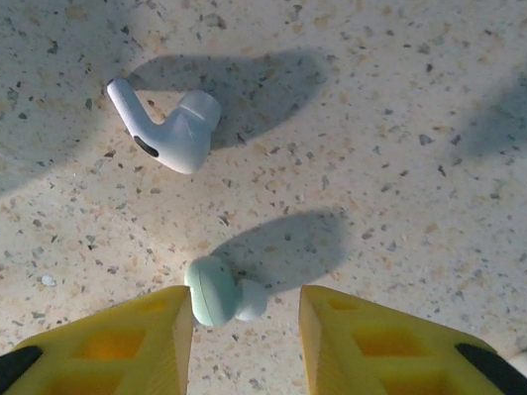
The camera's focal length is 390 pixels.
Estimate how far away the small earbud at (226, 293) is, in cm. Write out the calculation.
Real size ~ 1.8 cm
Edges: (221, 260), (230, 320)
Size in the image = sqrt((230 - 221)**2 + (320 - 260)**2) = 61 px
Distance from the camera = focal length * real size / size in the image = 390 * 1.8 / 61 = 11.5 cm
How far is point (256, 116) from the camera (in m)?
0.112
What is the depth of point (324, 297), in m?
0.082
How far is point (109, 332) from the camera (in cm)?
7.1
